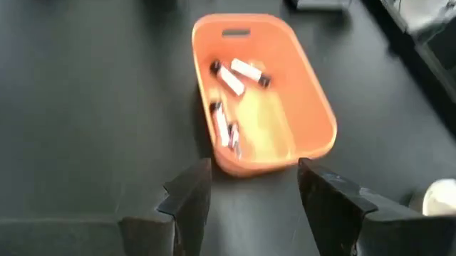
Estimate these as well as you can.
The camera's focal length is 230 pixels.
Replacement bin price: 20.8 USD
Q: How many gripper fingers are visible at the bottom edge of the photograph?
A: Two gripper fingers are visible.
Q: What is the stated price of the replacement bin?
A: The stated price of the replacement bin is 20.8 USD.
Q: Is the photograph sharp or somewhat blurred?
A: The photograph is somewhat blurred.
Q: Compute the lateral displacement of the orange tray located at x=263, y=107 from the center of the fingertips. Answer in mm. Just the number. Positive means left.
A: -28
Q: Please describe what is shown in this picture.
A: The picture shows an orange plastic bin holding several small white and dark cylindrical objects on a dark surface, with two black gripper fingers in the foreground.
